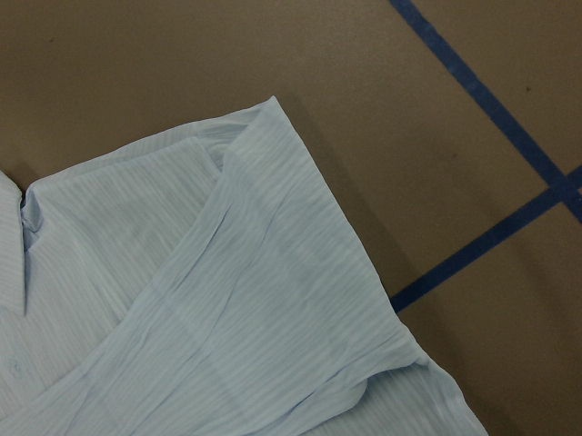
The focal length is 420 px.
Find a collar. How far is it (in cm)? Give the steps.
Position in the image: (11, 195)
Opposite edges: (12, 182), (12, 310)
Size in the image = 310 - 182 = 128 px
Real size ≈ 10.6 cm
Distance = focal length · real size / size in the image = 420 · 10.6 / 128 = 34.8 cm
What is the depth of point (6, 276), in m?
0.348
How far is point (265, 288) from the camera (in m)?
0.281
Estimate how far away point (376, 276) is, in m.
0.252
